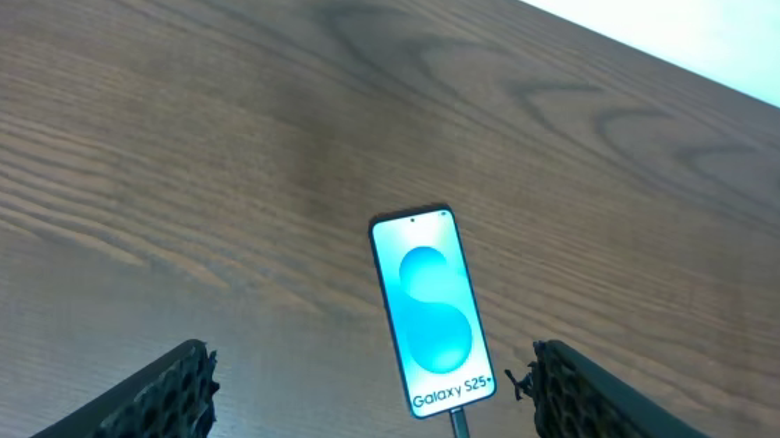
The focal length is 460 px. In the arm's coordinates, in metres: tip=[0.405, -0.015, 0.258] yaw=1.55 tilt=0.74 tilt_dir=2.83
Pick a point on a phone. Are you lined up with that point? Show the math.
Phone: pixel (413, 235)
Going straight down, the gripper lands at: (279, 332)
Gap right in the image ≈ 0.103 m
Gap up in the image ≈ 0.077 m
Image right, in the arm's axes = (cos(yaw), sin(yaw)) = (cos(1.55), sin(1.55)) = (0.021, 1.000)
Image up, in the arm's axes = (-sin(yaw), cos(yaw)) = (-1.000, 0.021)
Move = gap right × image right + gap up × image up = 0.103 × (0.021, 1.000) + 0.077 × (-1.000, 0.021) = (-0.075, 0.105) m
Target = tip + move = (0.405, -0.015) + (-0.075, 0.105) = (0.330, 0.090) m
Length of the move = √((-0.075)² + 0.105²) = 0.129 m
Lined up (within 0.02 m)? 0.129 ≥ 0.02, so no
